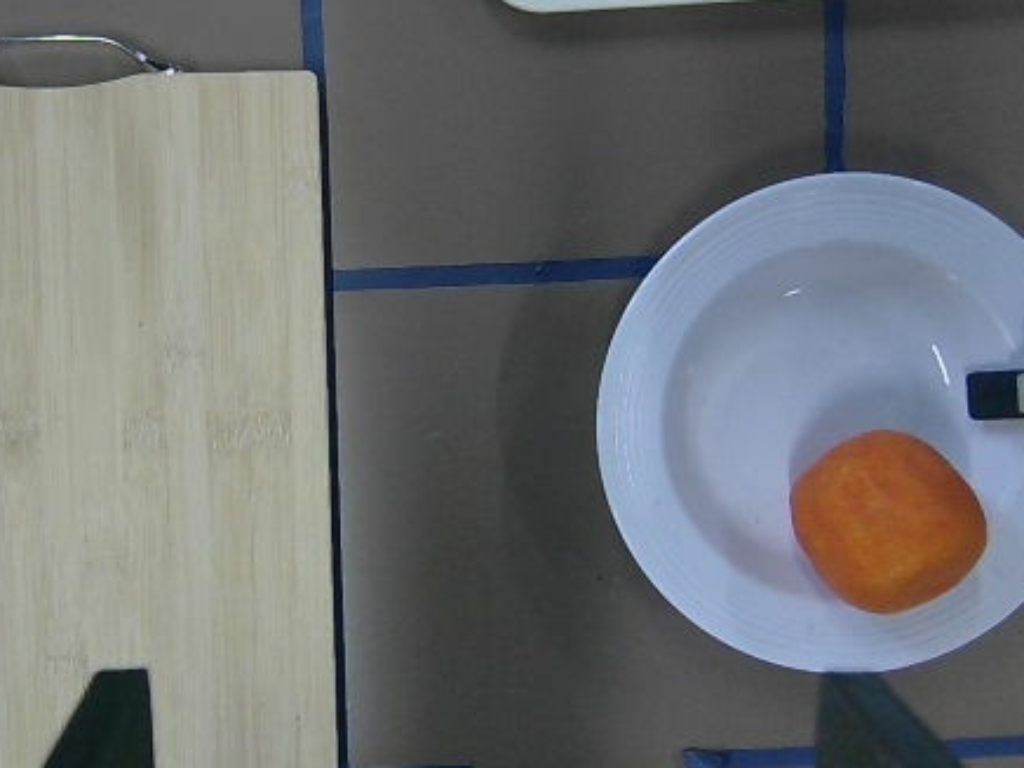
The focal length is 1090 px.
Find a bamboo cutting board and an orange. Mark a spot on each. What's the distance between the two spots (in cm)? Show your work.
Bamboo cutting board: pixel (59, 346), depth ≈ 49.3 cm
Orange: pixel (888, 522), depth ≈ 45.2 cm
Offset in the image plane ≈ 36.3 cm
Depth offset = 49.3 − 45.2 = 4.1 cm
Distance = √(offset in the image plane² + depth offset²) = √(36.3² + 4.1²) = 36.5 cm
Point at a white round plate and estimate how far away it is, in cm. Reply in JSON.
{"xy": [825, 311], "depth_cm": 49.9}
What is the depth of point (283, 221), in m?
0.491
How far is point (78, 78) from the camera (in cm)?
49.6
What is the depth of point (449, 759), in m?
0.518
